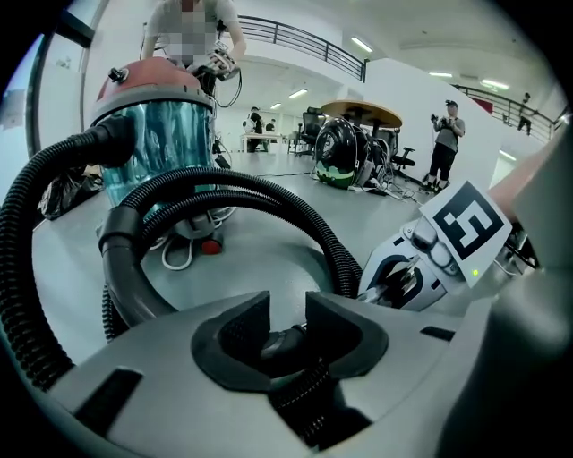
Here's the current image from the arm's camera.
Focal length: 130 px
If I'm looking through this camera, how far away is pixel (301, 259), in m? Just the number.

0.299

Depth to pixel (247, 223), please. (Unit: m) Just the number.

0.407

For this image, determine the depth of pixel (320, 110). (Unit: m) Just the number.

2.494

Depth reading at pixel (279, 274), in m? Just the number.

0.262

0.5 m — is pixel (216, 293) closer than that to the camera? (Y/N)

Y

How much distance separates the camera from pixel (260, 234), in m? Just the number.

0.364

